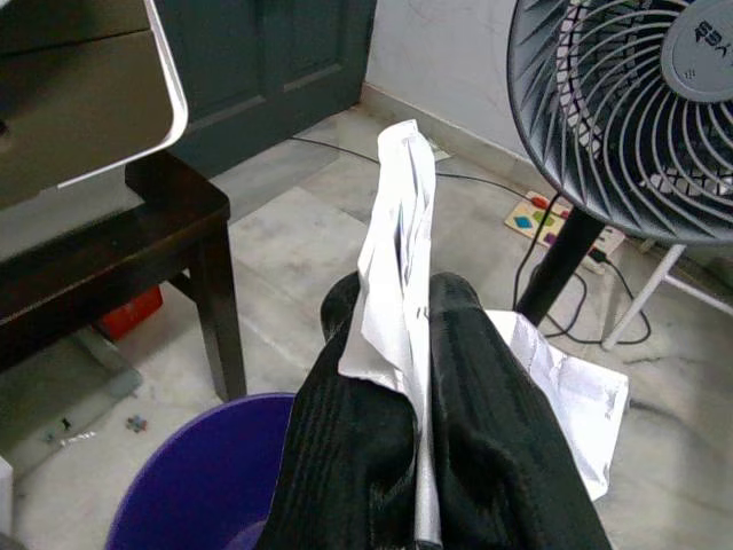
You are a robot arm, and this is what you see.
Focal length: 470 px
i need the depth for the folded white paper @ (396, 218)
Answer: About 8.0 cm
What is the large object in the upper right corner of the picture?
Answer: It is a fan with a dark, round grille.
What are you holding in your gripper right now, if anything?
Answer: A crumpled piece of white paper
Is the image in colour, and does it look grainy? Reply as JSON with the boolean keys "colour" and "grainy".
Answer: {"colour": true, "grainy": true}
From where this photo was taken, how far away is pixel (42, 79)?
Answer: About 28.9 cm
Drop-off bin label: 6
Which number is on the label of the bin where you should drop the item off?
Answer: The drop-off bin is labelled 6.
Which of pixel (393, 425) and pixel (124, 122) is at the greater distance from the camera?
Answer: Pixel (124, 122)
